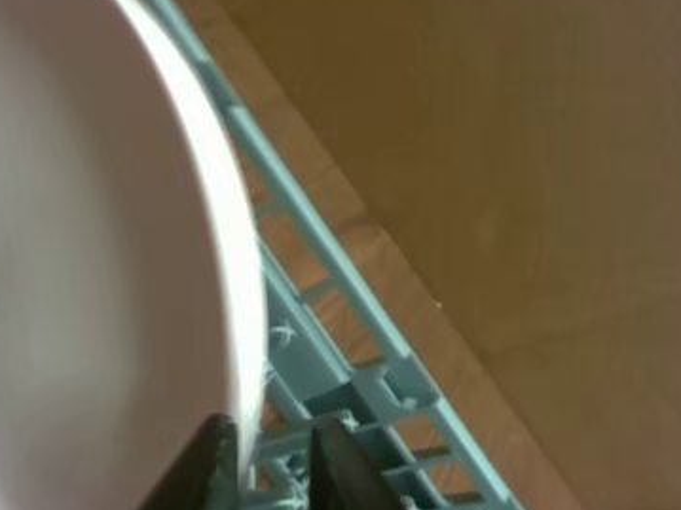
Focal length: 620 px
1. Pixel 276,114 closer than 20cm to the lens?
no
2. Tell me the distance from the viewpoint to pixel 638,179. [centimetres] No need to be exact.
around 44cm
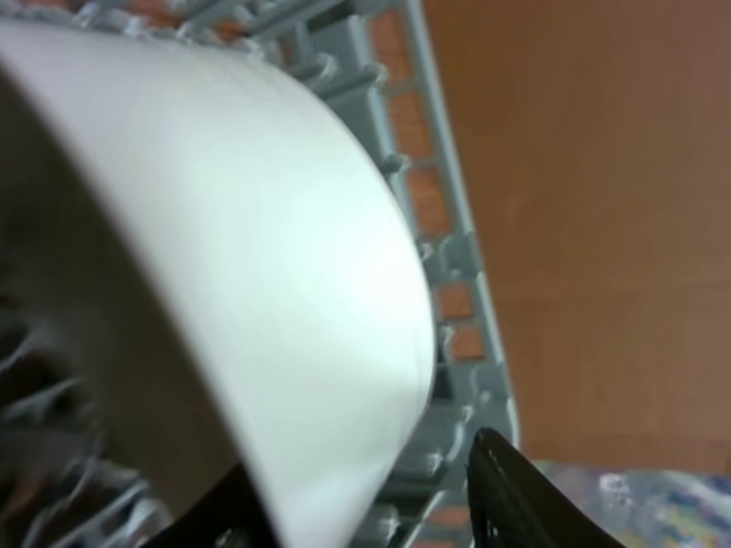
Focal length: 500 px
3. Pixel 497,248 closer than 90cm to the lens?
yes
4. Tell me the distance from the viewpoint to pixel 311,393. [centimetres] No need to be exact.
around 8cm
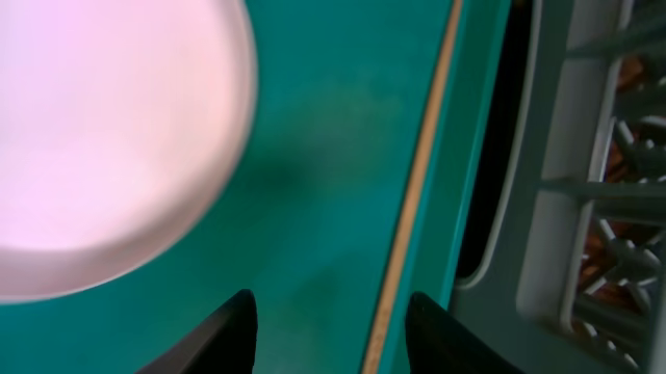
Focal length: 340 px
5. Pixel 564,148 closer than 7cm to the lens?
no
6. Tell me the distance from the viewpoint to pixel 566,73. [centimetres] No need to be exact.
around 13cm
